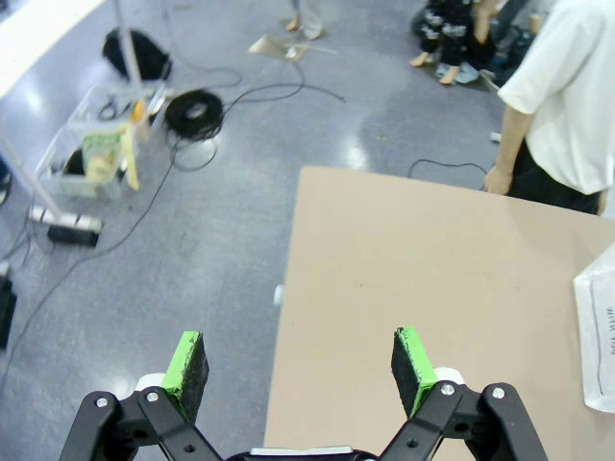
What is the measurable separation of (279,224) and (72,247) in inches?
41.10

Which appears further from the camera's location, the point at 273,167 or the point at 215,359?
the point at 273,167

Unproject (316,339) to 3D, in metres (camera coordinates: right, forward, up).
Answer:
(0.020, 0.440, -0.132)

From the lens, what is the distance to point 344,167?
171.1 centimetres

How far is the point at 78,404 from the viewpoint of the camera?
1.140 meters

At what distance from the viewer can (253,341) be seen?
131.2 centimetres

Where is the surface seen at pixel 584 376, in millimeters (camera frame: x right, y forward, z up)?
(476, 410, -232)

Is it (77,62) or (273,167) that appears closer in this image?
(273,167)

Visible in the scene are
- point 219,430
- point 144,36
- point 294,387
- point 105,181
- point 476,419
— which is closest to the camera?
point 476,419

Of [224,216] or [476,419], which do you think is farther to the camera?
[224,216]

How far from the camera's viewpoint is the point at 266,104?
192.1 centimetres

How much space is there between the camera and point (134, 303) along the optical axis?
53.63 inches

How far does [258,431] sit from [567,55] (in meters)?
1.443

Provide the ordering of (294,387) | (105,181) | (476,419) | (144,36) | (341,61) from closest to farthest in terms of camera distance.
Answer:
(476,419) → (294,387) → (105,181) → (144,36) → (341,61)

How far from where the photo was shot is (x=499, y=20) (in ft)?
7.086

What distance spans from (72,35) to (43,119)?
1377 millimetres

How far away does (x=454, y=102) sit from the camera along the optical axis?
6.703 feet

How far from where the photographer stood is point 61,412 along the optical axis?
3.657ft

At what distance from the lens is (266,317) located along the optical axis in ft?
4.459

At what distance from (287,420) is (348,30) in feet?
9.122

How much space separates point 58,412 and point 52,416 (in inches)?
1.71

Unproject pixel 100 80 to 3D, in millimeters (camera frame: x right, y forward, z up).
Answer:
(-1489, 2105, 1173)

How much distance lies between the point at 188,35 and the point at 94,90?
89.9 centimetres
